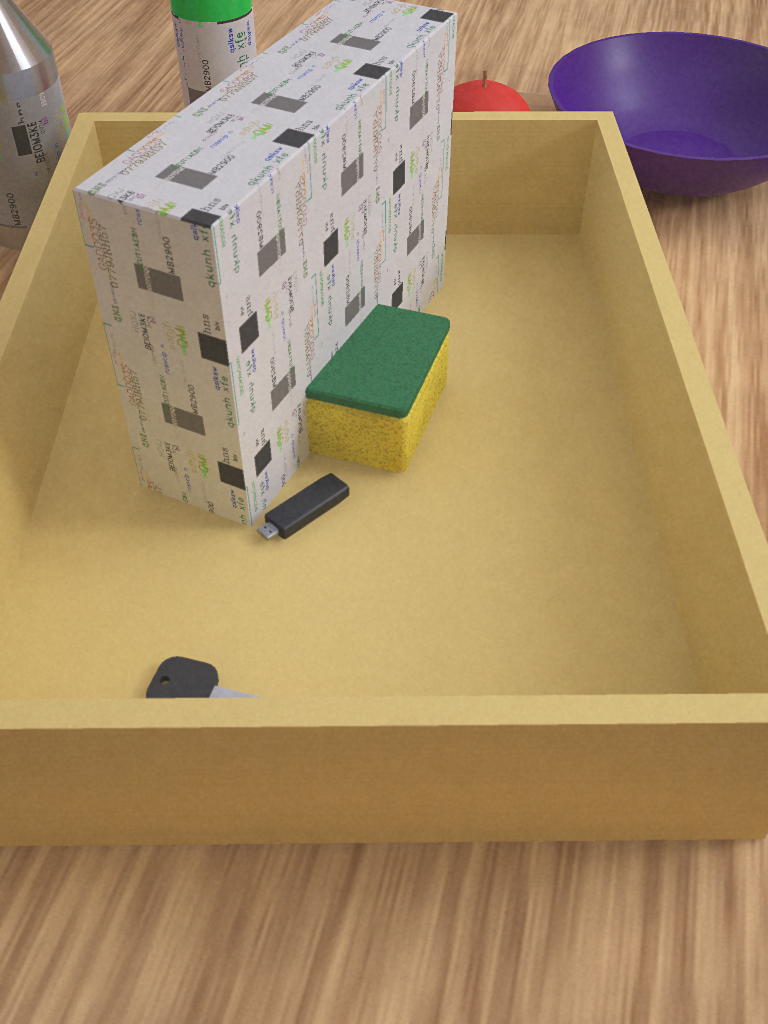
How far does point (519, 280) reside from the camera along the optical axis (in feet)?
1.965

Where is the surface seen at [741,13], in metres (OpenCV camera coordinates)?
(0.302, -0.421, 0.882)

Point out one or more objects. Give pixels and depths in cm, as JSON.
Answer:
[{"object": "bowl", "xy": [676, 106], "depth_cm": 73.3}]

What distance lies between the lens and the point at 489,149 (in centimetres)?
59.3

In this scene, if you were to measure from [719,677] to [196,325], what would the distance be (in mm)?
233

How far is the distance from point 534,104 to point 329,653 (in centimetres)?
51.0

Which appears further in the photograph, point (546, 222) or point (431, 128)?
point (546, 222)

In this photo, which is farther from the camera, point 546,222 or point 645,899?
point 546,222

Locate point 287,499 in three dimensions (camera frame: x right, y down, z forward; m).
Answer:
(-0.043, -0.006, 0.467)

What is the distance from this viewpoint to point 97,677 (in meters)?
0.409

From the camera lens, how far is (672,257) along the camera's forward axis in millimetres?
623

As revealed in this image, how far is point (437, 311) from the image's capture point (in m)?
0.578

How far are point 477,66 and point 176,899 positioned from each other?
2.210ft

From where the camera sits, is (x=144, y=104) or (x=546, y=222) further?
(x=144, y=104)

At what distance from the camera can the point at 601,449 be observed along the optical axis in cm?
50.0

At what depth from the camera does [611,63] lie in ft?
2.375

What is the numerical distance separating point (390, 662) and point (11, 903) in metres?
0.160

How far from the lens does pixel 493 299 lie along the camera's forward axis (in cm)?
58.6
